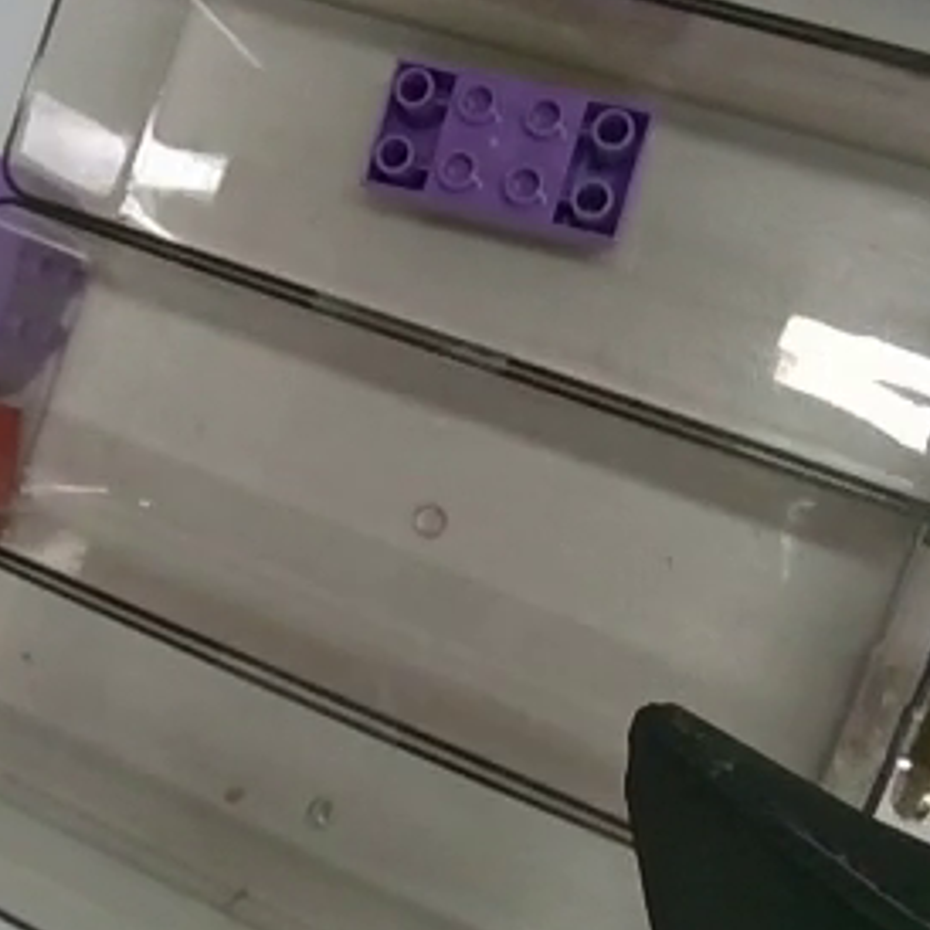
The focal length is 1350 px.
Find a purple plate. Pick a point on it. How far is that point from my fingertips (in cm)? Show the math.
Where the fingertips would meet: at (248, 740), depth ≈ 14.9 cm
Purple plate: at (514, 151), depth ≈ 31.5 cm
Ahead = object depth - fingertip depth = 31.5 - 14.9 = 16.6 cm
Right of the fingertips ≈ 5.7 cm
Down from the fingertips ≈ -11.7 cm
Straight-line distance = sqrt(ahead^2 + right^2 + down^2) = sqrt(16.6^2 + 5.7^2 + (-11.7)^2) = 21.1 cm
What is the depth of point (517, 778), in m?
0.336
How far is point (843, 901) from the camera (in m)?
0.090
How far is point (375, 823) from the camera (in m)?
0.348
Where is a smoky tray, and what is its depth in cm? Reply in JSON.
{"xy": [565, 558], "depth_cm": 33.3}
